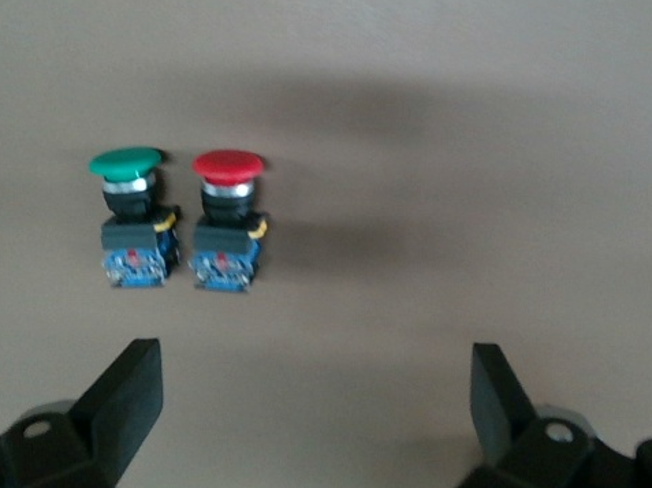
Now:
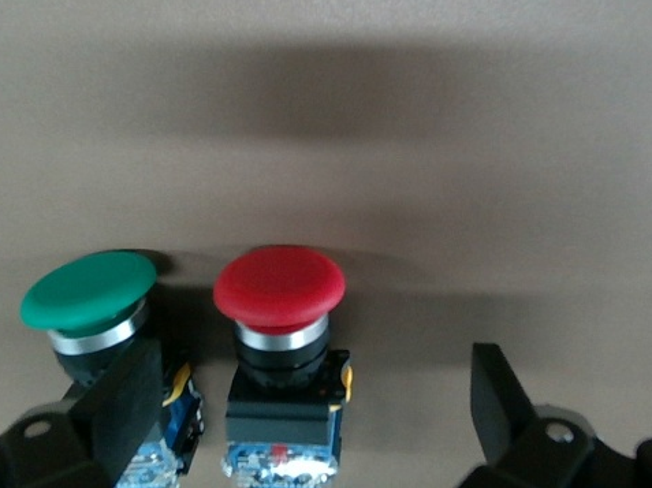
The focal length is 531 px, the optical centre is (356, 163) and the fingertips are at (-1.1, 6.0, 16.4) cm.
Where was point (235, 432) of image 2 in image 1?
[198, 244]
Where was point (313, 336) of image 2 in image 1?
[244, 193]
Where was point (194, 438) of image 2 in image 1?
[173, 263]
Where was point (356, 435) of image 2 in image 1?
[269, 268]
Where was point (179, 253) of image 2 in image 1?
[174, 151]
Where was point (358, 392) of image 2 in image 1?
[272, 241]
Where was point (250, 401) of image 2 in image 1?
[207, 226]
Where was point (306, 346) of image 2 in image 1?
[239, 197]
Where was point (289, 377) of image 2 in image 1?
[228, 214]
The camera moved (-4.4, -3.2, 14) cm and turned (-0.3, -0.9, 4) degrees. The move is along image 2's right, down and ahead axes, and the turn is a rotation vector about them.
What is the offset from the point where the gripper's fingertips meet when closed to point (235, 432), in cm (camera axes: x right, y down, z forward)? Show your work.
Same point in image 1: (198, 244)
Lens distortion: small
Without the rotation = (198, 244) rotated by (0.3, 0.9, -4) degrees = (213, 251)
Shift in y = 251 - 432 = -181 px
Pixels from centre = 251 - 163 = 88 px
Depth = (focal length * move down - pixels from centre * move ahead) / shift = (531 * (-3.2) - 88 * 14) / (-181) = (-1699.2 - 1232) / (-181) = -2931.2 / (-181) = 16.2 cm
Right of the camera = (x - centre x) * depth / focal length = (235 - 356) * 16.2 / 531 = -3.7 cm
Down from the camera = (y - centre y) * depth / focal length = (432 - 163) * 16.2 / 531 = 8.2 cm
Offset = (right, down, depth) - fingertips = (-3.7, 8.2, 16.2) - (-1.1, 6.0, 16.4) = (-2.6, 2.2, -0.2) cm
Would closing now pinch that exact spot? no
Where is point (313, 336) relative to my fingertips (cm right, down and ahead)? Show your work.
Same point in image 1: (244, 193)
Lens distortion: small
Without the rotation = (244, 193) rotated by (0.3, 0.9, -4) degrees = (255, 198)
Shift in y = 198 - 336 = -138 px
Pixels from centre = 198 - 163 = 35 px
Depth = (focal length * move down - pixels from centre * move ahead) / shift = (531 * (-3.2) - 35 * 14) / (-138) = (-1699.2 - 490) / (-138) = -2189.2 / (-138) = 15.9 cm
Right of the camera = (x - centre x) * depth / focal length = (313 - 356) * 15.9 / 531 = -1.3 cm
Down from the camera = (y - centre y) * depth / focal length = (336 - 163) * 15.9 / 531 = 5.2 cm
Offset = (right, down, depth) - fingertips = (-1.3, 5.2, 15.9) - (-1.1, 6.0, 16.4) = (-0.2, -0.8, -0.5) cm
Would closing now pinch that exact spot? yes
